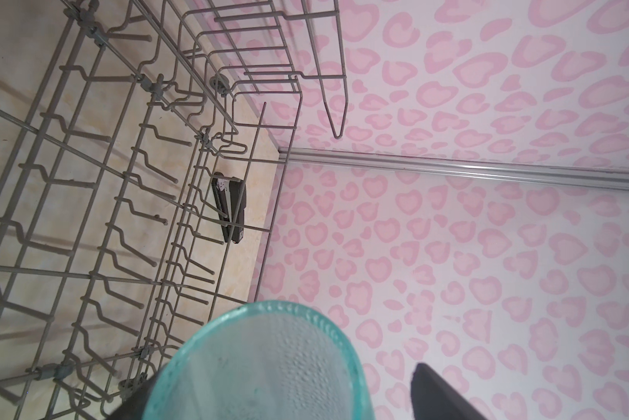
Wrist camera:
The dish rack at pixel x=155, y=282 sits on which side of the fingers, left or right?
Answer:
left
The dish rack — how far ahead of the fingertips along the approach axis, in centimetres? Just the number.
Answer:
25.9
